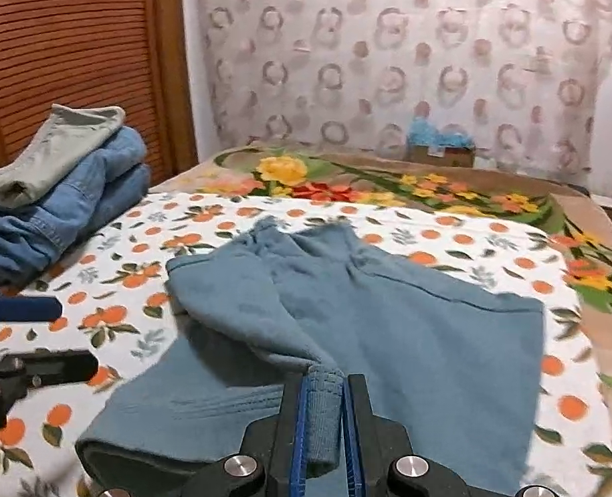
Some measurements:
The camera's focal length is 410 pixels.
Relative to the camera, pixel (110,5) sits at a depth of 40 inches.
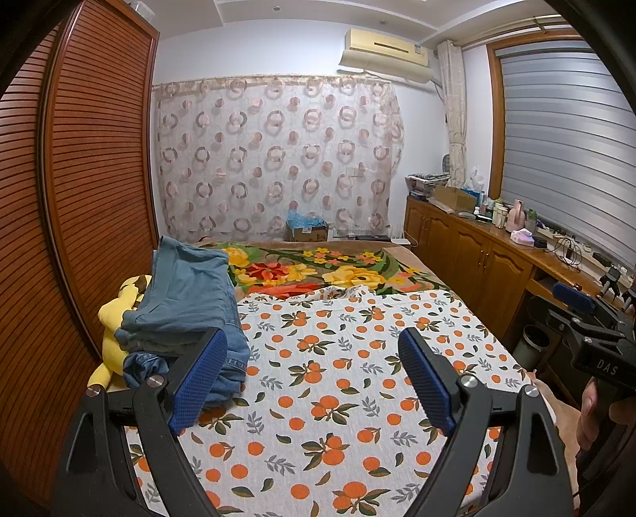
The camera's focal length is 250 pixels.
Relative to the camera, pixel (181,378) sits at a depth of 3 inches.
